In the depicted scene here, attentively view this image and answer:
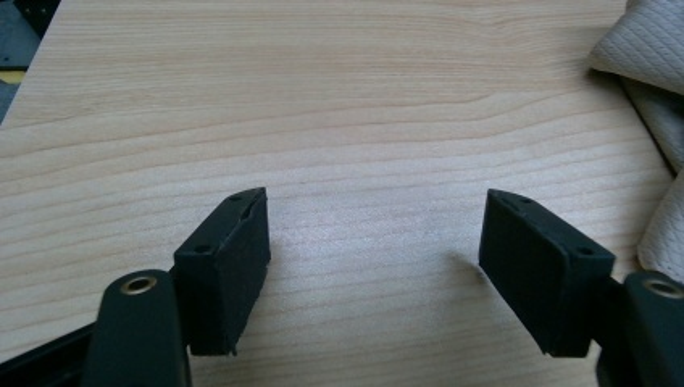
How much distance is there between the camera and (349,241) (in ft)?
0.361

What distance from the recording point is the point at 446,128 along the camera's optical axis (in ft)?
0.442

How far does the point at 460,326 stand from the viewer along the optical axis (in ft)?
0.323

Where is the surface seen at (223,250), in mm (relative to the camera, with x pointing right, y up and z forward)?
(-22, -11, 65)

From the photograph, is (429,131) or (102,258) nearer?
(102,258)

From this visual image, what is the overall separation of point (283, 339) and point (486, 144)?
0.099m

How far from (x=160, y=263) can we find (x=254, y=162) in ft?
0.145

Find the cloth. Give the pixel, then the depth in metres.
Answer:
(644, 55), 0.132 metres

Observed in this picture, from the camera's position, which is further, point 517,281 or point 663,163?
point 663,163

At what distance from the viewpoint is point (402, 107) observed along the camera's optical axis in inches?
5.48

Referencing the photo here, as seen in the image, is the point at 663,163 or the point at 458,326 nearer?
the point at 458,326

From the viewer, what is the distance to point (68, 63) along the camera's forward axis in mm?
144

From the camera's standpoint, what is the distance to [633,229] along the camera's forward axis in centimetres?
11.5

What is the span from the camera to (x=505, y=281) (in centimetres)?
8.2

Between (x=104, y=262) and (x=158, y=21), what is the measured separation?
115mm

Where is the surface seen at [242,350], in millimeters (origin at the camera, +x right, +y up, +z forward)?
(-26, -42, 93)

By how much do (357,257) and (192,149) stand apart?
7.0 centimetres

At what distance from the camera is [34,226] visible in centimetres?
10.7
